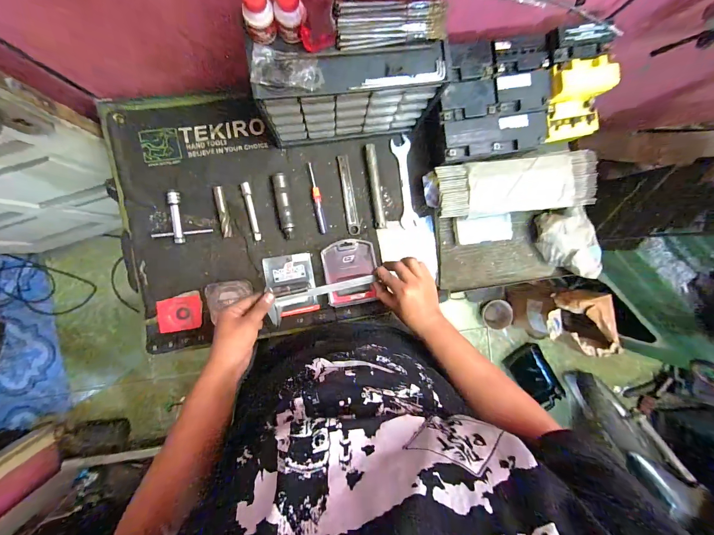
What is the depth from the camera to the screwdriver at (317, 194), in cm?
65.9
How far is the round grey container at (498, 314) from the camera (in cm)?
149.7
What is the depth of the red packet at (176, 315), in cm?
64.2
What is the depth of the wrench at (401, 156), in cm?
68.0
